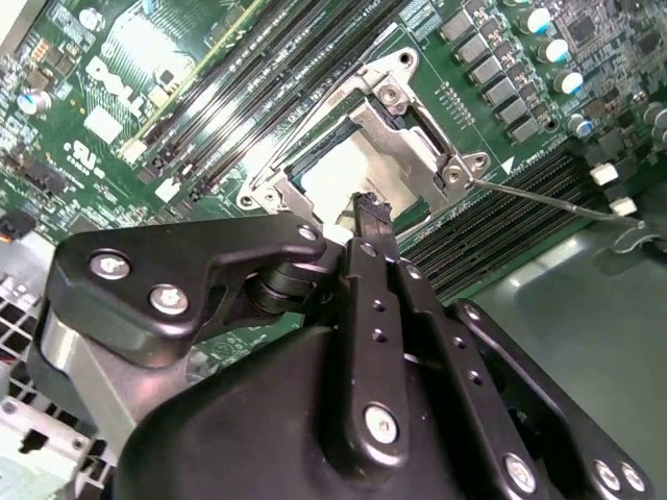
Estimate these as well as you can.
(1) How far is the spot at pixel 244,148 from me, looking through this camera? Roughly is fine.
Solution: 18 cm, roughly.
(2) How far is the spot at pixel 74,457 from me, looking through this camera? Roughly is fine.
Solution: 17 cm, roughly.
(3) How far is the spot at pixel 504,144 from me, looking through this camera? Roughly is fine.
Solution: 18 cm, roughly.
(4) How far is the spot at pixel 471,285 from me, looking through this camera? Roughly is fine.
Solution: 22 cm, roughly.
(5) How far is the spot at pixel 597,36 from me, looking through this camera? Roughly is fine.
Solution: 16 cm, roughly.
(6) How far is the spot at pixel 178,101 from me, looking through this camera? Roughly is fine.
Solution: 17 cm, roughly.
